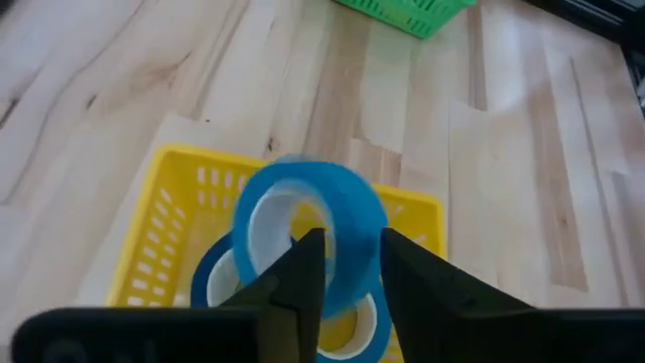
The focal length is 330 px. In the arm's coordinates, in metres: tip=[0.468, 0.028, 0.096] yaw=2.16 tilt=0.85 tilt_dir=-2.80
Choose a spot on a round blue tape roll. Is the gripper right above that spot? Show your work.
Round blue tape roll: at (339, 191)
Going straight down, the gripper lands at: (349, 246)
Offset right in the picture: about -0.004 m
Offset up in the picture: about 0.019 m
Picture right, in the arm's axes = (cos(yaw), sin(yaw)) = (cos(2.16), sin(2.16)) = (-0.556, 0.831)
Picture up, in the arm's axes = (-sin(yaw), cos(yaw)) = (-0.831, -0.556)
Move = offset right * picture right + offset up * picture up = -0.004 * (-0.556, 0.831) + 0.019 * (-0.831, -0.556) = (-0.014, -0.014) m
Goal = tip + move = (0.468, 0.028) + (-0.014, -0.014) = (0.454, 0.014) m
Distance to move = sqrt((-0.014)^2 + (-0.014)^2) = 0.01980 m
Lined up (within 0.02 m)? 0.01980 < 0.02, so yes
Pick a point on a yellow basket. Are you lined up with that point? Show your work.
Yellow basket: at (196, 176)
Going straight down, the gripper lands at: (349, 246)
Offset right in the picture: about -0.062 m
Offset up in the picture: about 0.048 m
Picture right, in the arm's axes = (cos(yaw), sin(yaw)) = (cos(2.16), sin(2.16)) = (-0.556, 0.831)
Picture up, in the arm's axes = (-sin(yaw), cos(yaw)) = (-0.831, -0.556)
Move = offset right * picture right + offset up * picture up = -0.062 * (-0.556, 0.831) + 0.048 * (-0.831, -0.556) = (-0.005, -0.078) m
Goal = tip + move = (0.468, 0.028) + (-0.005, -0.078) = (0.463, -0.050) m
Distance to move = sqrt((-0.005)^2 + (-0.078)^2) = 0.078 m
Lined up (within 0.02 m)? 0.078 >= 0.02, so no
